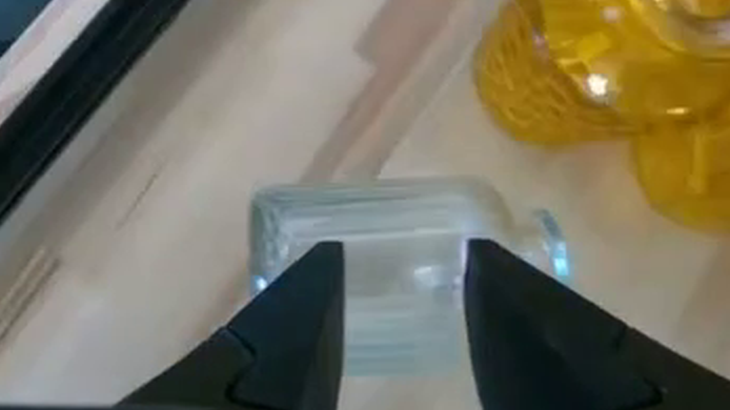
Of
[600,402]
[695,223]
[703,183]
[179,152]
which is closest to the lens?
[600,402]

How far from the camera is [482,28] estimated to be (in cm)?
30.4

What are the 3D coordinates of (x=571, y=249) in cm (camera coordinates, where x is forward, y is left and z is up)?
(26.4, -7.9, -1.7)

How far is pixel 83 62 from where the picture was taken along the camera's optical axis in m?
0.271

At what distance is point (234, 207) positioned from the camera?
28.5 centimetres

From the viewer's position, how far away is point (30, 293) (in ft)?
0.891

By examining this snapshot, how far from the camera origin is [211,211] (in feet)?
0.931

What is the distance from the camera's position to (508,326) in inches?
3.35

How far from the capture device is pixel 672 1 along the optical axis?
17.2 cm

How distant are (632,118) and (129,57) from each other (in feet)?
0.652

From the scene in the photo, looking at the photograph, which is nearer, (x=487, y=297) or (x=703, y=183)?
(x=487, y=297)

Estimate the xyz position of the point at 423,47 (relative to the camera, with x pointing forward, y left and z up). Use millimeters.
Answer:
(301, -26, 71)

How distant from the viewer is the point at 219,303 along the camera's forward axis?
0.920ft

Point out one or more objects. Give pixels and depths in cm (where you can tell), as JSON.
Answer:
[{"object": "clear squarish vase", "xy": [398, 268]}, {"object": "yellow vases", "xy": [642, 34], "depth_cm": 17.3}]

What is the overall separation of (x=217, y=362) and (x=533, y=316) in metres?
0.036

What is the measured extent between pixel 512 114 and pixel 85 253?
0.177 m

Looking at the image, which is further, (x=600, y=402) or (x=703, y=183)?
(x=703, y=183)

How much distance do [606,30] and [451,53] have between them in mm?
129
